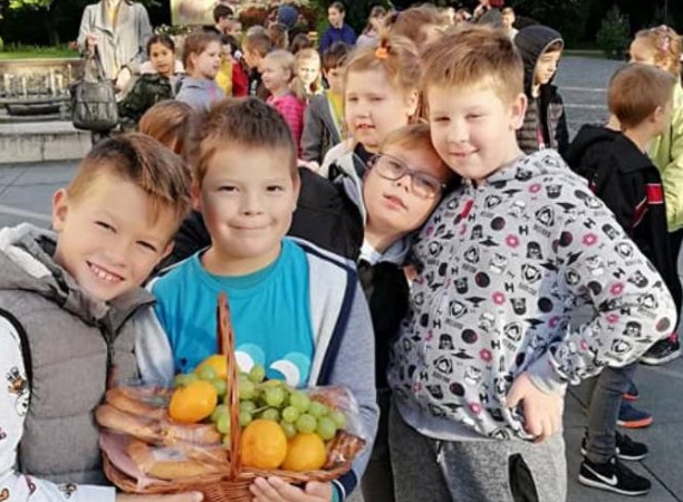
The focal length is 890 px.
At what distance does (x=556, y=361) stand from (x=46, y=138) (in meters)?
10.6

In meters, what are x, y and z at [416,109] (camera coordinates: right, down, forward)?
(0.27, -0.50, 3.18)

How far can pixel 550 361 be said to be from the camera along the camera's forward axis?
7.44 ft

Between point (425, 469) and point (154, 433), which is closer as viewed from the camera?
point (154, 433)

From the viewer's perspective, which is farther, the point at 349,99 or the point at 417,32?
the point at 417,32

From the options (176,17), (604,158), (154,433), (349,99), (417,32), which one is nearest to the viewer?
(154,433)

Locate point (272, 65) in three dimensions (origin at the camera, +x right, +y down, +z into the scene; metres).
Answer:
(-0.56, -1.50, 7.20)

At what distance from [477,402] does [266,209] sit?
0.79 meters

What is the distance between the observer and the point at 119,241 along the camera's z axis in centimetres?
186

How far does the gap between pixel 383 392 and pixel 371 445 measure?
0.67 meters

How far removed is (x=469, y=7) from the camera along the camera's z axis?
3802 centimetres

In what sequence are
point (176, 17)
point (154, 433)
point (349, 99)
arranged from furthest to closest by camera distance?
point (176, 17), point (349, 99), point (154, 433)

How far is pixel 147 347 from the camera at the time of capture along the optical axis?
2.02 m

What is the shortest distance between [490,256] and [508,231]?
8cm

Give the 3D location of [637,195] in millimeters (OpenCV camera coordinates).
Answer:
(1238, -231, 3801)

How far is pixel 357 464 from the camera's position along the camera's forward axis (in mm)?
2118

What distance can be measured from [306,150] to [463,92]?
3064mm

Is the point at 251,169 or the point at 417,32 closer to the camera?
the point at 251,169

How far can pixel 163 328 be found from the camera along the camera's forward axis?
82.3 inches

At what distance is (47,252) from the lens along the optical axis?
1933 mm

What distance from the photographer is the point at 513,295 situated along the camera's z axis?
7.53 ft

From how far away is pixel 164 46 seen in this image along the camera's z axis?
747cm

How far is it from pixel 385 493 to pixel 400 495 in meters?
0.62
